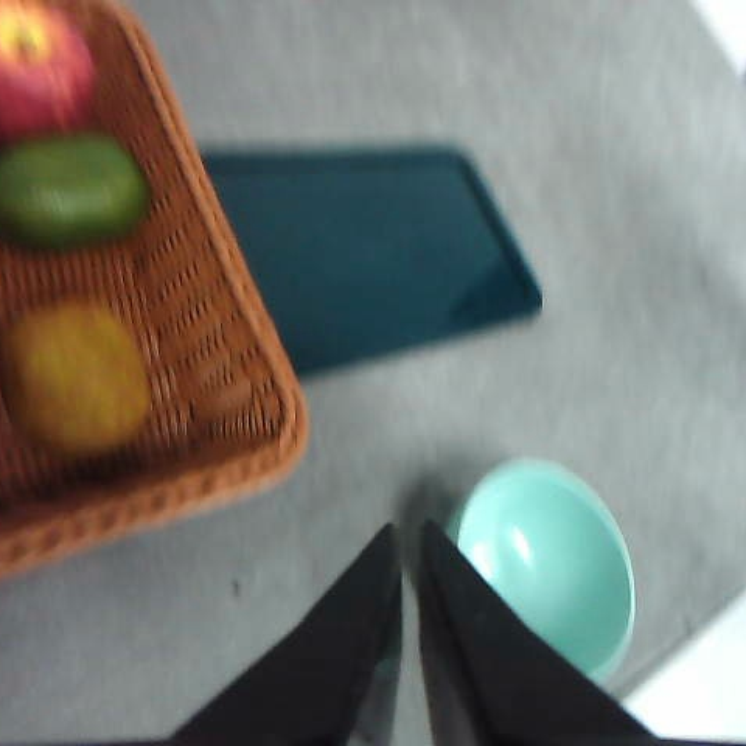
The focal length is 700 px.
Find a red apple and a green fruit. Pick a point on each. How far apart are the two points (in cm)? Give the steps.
Red apple: pixel (14, 69), depth ≈ 32.1 cm
Green fruit: pixel (62, 193), depth ≈ 32.8 cm
Gap in the image plane ≈ 5.8 cm
Depth gap = 32.8 - 32.1 = 0.7 cm
Straight-line distance = √(gap in the image plane² + depth gap²) = √(5.8² + 0.7²) = 5.8 cm
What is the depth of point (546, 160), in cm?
64.2
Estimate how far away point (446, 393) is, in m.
0.469
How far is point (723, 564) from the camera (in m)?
0.537
